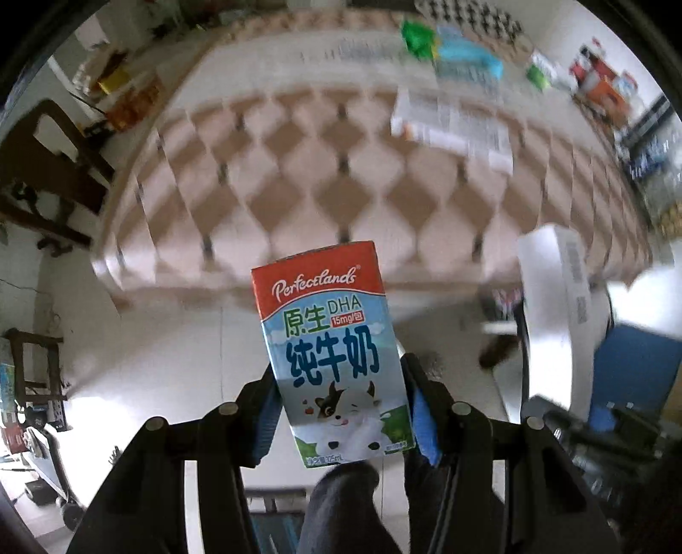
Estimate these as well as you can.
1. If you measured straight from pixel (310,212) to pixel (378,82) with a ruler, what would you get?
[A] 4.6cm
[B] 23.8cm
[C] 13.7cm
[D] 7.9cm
[B]
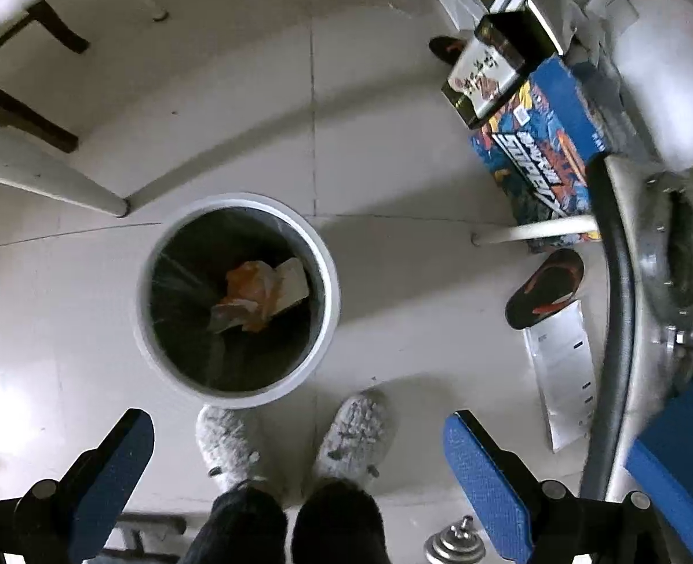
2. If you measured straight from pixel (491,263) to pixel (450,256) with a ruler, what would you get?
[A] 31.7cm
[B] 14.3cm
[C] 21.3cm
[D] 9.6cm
[D]
